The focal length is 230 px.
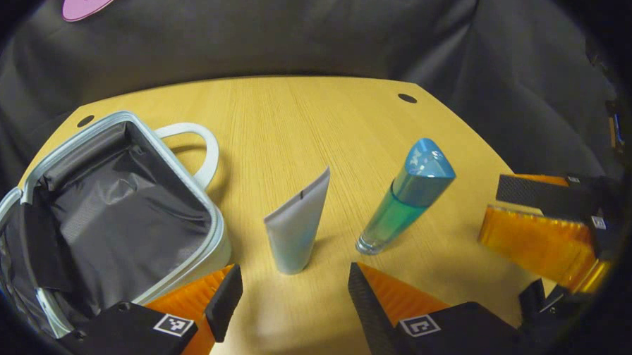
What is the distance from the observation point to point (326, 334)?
16.1 cm

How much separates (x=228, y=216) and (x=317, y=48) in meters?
0.51

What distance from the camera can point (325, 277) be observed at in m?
0.20

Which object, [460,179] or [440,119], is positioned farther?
[440,119]

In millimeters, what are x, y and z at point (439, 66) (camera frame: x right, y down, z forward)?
(415, -408, 575)

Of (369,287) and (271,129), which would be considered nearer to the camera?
(369,287)

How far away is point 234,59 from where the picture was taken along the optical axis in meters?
0.47

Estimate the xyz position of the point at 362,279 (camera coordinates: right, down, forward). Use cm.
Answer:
(2.9, 7.0, 12.1)

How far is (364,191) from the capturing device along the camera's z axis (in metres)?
0.29

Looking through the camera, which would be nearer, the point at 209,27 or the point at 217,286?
the point at 217,286

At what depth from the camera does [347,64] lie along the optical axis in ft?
1.79

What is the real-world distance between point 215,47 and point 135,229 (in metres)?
0.49

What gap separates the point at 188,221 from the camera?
8.29 inches

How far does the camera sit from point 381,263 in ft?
0.73

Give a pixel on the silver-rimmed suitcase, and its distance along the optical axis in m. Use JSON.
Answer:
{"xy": [202, 198], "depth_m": 0.169}

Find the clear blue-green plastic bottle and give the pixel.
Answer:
(407, 198)

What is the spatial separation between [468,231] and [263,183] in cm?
30.3

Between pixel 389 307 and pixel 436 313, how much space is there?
25 millimetres

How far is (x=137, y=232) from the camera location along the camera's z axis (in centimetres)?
18.7
